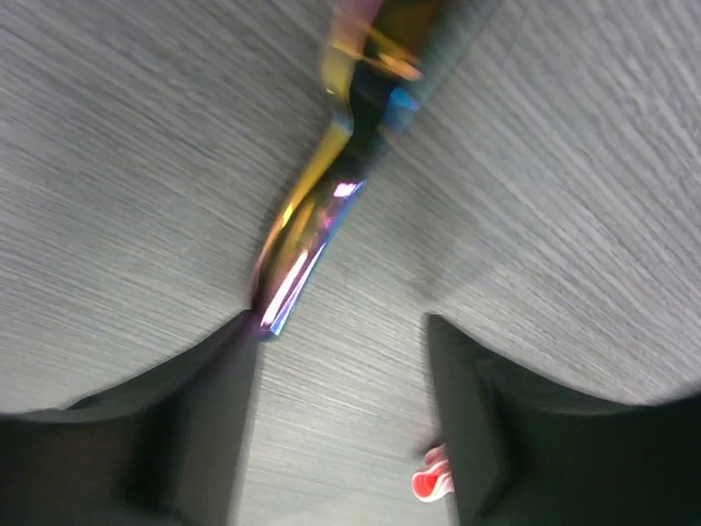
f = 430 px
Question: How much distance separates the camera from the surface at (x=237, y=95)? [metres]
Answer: I'd say 0.099 metres.

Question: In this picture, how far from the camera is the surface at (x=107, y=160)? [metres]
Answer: 0.110 metres, roughly.

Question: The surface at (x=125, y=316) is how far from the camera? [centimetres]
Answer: Looks like 15.9 centimetres.

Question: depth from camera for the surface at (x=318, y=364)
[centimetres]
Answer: The camera is 18.7 centimetres from the surface at (x=318, y=364).

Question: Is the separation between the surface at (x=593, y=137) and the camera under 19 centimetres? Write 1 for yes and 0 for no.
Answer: 1

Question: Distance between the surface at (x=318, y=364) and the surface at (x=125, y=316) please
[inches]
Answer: It comes to 3.1 inches.

